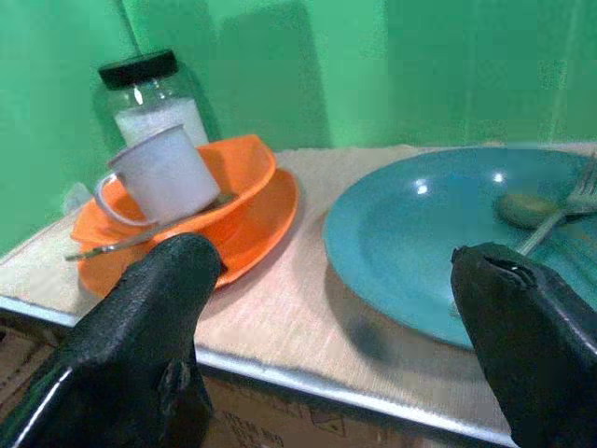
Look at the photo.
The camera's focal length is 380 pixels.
closer to viewer the orange bowl at (244,178) vs the mug at (166,178) ... mug
the counter at (281,327) depth (millimetres) ... 239
Euclidean the point at (104,219)–the orange bowl at (244,178) (millimetres) ... 126
the point at (534,220) or the jar at (154,98) farther away ... jar at (154,98)
less depth (the point at (225,372) vs the point at (104,219)) ... point at (225,372)
depth reading for the point at (206,112) (millimetres) ... 508
